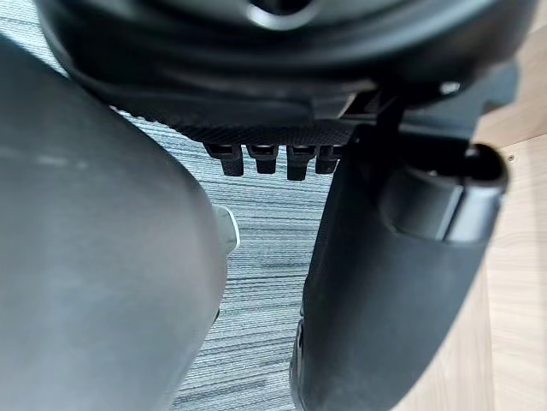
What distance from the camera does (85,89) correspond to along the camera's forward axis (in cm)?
5.8

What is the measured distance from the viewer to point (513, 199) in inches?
21.95

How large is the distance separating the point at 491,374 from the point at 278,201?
63.6 cm

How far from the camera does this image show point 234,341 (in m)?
0.49

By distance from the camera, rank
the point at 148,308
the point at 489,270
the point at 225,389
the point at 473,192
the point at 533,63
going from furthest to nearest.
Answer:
the point at 489,270, the point at 225,389, the point at 533,63, the point at 148,308, the point at 473,192

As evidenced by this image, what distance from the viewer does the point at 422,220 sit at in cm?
4.5

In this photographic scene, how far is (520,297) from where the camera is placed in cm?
53.2

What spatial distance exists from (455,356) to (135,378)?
0.70m

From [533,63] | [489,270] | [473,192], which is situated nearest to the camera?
[473,192]

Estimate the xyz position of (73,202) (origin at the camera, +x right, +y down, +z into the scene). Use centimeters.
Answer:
(-4.4, -0.3, 5.3)

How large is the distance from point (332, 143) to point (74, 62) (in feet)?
0.20

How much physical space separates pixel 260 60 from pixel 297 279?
0.53 meters

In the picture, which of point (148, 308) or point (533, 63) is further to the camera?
point (533, 63)

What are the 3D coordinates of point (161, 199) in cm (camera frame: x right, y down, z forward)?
(-3.4, -0.5, 7.1)

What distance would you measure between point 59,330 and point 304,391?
0.201 feet

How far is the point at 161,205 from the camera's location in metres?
0.07

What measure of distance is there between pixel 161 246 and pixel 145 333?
0.073 ft

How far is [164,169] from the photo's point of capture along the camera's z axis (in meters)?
0.07

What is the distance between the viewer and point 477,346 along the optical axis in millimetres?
582

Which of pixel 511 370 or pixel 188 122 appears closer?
pixel 188 122

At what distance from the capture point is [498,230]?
0.58m

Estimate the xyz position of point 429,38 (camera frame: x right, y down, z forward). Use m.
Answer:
(0.023, -0.028, 0.040)

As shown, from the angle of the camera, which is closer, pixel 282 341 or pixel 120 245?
pixel 120 245
